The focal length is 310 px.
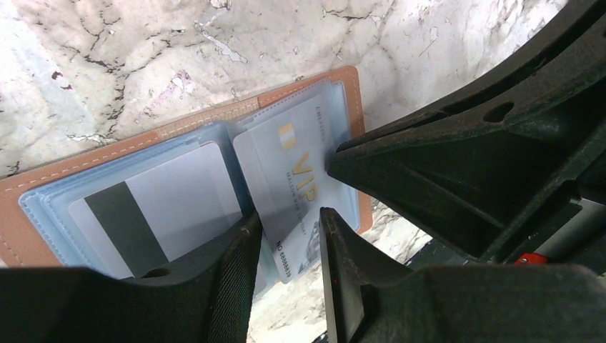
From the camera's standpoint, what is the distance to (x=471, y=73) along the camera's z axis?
8.57 inches

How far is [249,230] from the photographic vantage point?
11.1 cm

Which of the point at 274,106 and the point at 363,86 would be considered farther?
the point at 363,86

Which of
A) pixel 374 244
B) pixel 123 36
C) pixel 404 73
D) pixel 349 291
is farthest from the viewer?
pixel 374 244

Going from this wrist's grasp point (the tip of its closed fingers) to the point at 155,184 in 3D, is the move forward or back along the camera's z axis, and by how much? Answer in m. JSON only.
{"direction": "back", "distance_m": 0.033}

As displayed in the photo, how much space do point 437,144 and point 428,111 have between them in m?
0.020

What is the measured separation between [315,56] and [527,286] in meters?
0.133

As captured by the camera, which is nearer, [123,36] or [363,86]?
[123,36]

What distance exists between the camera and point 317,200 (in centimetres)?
16.5

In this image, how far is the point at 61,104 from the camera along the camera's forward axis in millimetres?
101

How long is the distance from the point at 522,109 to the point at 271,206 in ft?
0.338

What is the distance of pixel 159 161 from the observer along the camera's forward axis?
117 millimetres

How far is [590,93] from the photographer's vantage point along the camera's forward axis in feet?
0.282

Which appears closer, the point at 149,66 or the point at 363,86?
the point at 149,66

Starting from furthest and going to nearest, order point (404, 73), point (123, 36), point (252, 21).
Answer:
point (404, 73) > point (252, 21) > point (123, 36)

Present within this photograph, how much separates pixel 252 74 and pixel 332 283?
0.091 m

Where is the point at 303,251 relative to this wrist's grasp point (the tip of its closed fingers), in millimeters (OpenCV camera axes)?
(6, 22, 17)

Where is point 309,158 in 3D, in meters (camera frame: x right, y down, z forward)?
(0.002, -0.008, 0.155)

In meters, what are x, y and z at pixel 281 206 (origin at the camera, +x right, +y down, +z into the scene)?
(-0.012, 0.015, 0.149)

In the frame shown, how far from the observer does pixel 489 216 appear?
0.388ft

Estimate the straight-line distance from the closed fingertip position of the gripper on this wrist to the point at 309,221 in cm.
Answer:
1.8

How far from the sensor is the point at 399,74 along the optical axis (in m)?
0.180

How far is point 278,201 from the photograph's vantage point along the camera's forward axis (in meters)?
0.147

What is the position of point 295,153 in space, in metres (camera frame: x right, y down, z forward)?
(-0.005, -0.011, 0.149)

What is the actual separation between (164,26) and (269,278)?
0.127 metres

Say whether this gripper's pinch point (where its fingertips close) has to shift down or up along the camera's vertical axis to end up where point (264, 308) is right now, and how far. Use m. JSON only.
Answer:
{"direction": "down", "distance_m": 0.060}
